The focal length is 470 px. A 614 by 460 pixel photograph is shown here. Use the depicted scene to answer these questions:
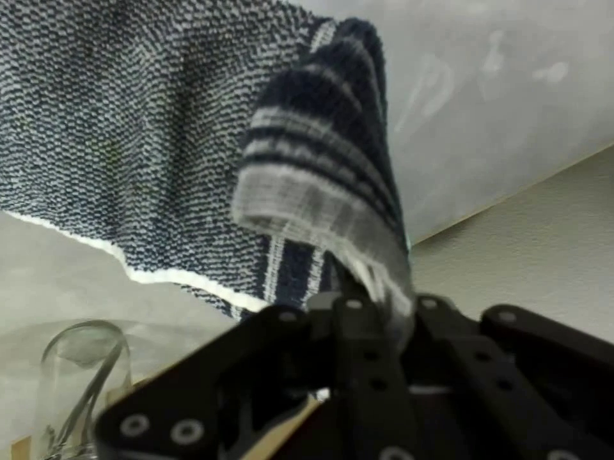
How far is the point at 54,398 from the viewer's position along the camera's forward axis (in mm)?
407

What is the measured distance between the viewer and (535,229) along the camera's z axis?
1.788 ft

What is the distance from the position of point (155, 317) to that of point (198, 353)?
14.82 inches

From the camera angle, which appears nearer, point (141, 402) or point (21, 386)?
point (141, 402)

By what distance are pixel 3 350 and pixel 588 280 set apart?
603 mm

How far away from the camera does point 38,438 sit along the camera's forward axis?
39.8cm

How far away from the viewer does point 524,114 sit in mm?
441

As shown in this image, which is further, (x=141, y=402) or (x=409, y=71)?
(x=409, y=71)

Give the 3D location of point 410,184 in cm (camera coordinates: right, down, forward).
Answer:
(9.8, -4.3, 45.3)

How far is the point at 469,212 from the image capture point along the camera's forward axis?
1.668ft

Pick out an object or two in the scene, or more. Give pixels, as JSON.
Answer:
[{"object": "towel", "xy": [128, 127]}]

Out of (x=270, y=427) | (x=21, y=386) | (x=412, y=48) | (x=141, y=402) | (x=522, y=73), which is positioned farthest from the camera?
(x=21, y=386)

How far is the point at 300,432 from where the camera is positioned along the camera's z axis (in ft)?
0.285

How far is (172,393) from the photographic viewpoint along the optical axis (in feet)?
0.298

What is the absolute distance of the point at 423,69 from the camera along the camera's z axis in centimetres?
37.5

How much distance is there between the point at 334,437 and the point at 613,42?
467 mm

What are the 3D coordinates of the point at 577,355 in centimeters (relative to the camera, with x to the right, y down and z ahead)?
(6.0, 2.8, 10.7)

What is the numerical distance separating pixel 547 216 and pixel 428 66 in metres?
0.263
